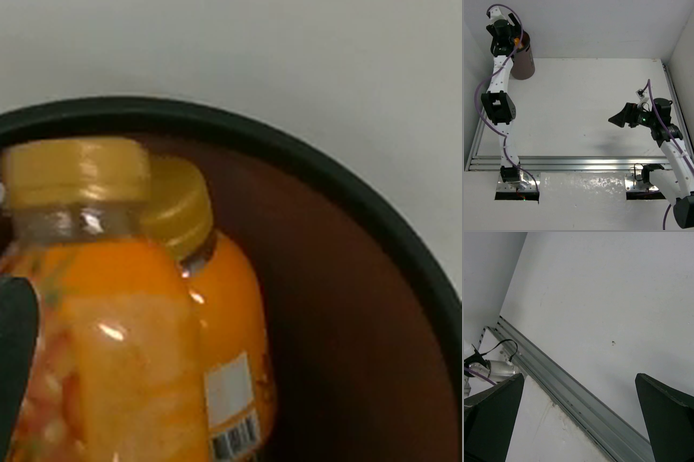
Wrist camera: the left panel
What is the depth value of point (177, 104)? Reply in plain English.
261 mm.
Out of point (29, 316) and point (407, 357), which is closer in? Reply in plain English.
Point (29, 316) is closer.
how far away is point (437, 458) from the camera in this shot
Reply in plain English.
About 251 mm.
Which is farther away in this picture, point (211, 104) or point (428, 434)? Reply in plain English.
Point (211, 104) is further.
Between point (407, 357) and point (177, 104), how far is it? Reply in plain English.
Straight line: 107 mm.
the depth at point (222, 254)? Reply in plain English.
Depth: 282 mm.
